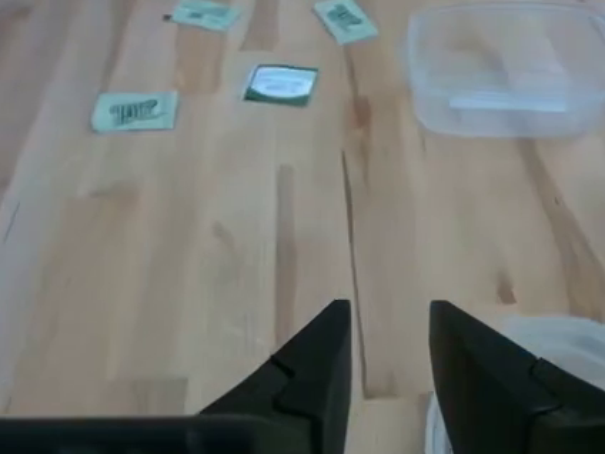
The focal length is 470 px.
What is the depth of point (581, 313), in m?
0.248
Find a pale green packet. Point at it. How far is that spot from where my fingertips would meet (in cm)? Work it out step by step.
Where the fingertips would meet: at (400, 328), depth ~ 10.9 cm
Pale green packet: at (126, 112), depth ~ 34.1 cm
Ahead = object depth - fingertip depth = 34.1 - 10.9 = 23.2 cm
Right of the fingertips ~ -17.9 cm
Down from the fingertips ~ -11.9 cm
Distance = sqrt(ahead**2 + right**2 + down**2) = sqrt(23.2**2 + (-17.9)**2 + (-11.9)**2) = 31.6 cm
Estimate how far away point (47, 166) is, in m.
0.314
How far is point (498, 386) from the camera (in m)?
0.070
